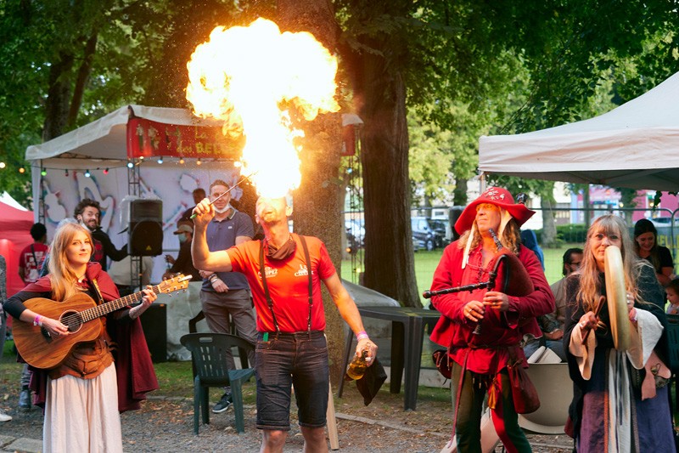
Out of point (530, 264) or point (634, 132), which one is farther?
point (634, 132)

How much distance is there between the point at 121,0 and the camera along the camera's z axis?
55.3ft

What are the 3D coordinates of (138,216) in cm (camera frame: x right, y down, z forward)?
(-290, -15, 1349)

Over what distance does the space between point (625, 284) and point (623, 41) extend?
8.78m

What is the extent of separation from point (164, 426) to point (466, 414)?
404 cm

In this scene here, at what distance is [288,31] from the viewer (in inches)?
378

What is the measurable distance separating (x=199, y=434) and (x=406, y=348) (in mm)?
2110

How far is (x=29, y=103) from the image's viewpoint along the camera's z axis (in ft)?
66.1

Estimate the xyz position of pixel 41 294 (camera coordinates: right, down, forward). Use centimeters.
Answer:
(-208, 47, 651)

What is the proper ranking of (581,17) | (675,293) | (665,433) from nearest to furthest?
(665,433), (675,293), (581,17)

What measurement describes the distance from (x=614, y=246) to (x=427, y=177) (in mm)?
38764

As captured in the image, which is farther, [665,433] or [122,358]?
[122,358]

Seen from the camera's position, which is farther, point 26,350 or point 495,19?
point 495,19

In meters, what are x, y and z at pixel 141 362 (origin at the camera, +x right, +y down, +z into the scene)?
(-1.44, 0.99, 6.80)

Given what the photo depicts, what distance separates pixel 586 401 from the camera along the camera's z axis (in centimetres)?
544

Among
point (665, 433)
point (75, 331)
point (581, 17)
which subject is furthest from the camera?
point (581, 17)

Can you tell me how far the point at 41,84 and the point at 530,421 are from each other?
16.0 metres

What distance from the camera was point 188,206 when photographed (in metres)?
17.5

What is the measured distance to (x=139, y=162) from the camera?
50.8 feet

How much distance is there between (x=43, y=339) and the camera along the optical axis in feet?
21.3

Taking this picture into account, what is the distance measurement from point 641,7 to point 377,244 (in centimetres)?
548

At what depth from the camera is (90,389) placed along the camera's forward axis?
252 inches

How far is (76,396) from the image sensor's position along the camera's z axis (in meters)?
6.36
